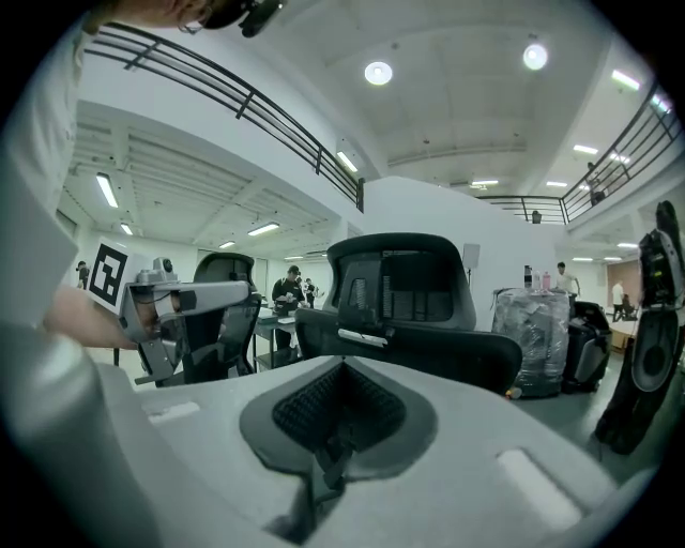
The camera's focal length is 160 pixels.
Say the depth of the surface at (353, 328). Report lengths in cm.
That's 25.2 cm.

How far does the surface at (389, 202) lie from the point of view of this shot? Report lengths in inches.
About 128.3 in.

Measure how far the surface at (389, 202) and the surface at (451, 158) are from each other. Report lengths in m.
About 4.403 m.

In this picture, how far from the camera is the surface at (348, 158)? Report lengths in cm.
Maybe 505.9 cm.

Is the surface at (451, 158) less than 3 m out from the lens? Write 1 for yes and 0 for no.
0

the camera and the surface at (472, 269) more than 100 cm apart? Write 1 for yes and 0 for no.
1

